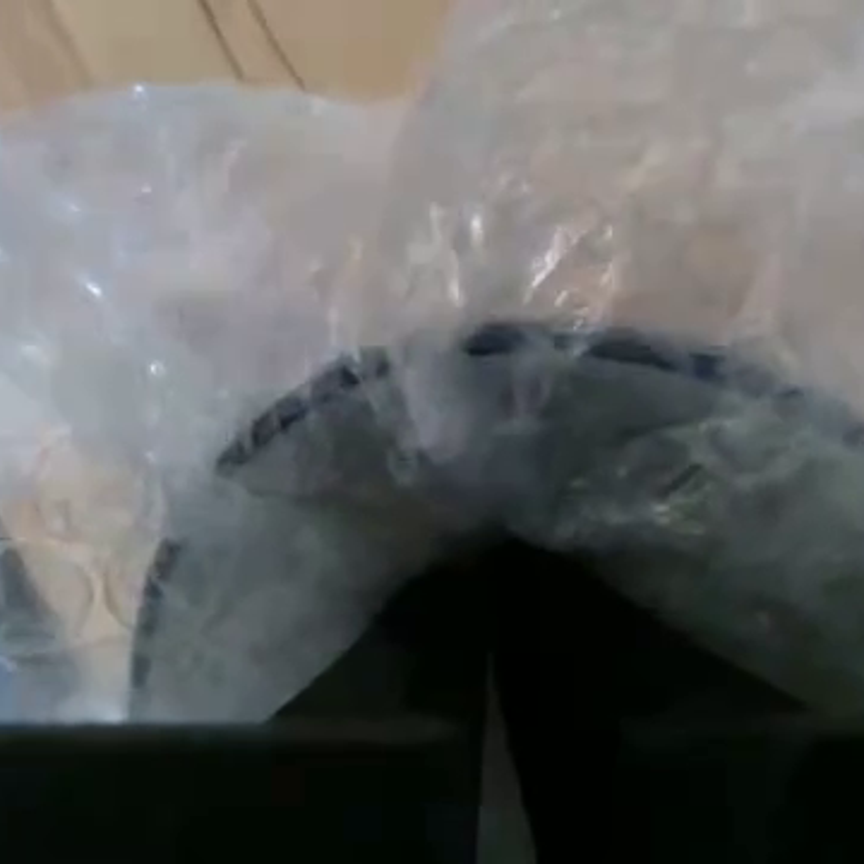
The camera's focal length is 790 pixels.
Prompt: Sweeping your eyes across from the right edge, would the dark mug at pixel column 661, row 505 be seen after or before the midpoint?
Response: before

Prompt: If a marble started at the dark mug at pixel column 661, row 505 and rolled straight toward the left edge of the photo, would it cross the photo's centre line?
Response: yes

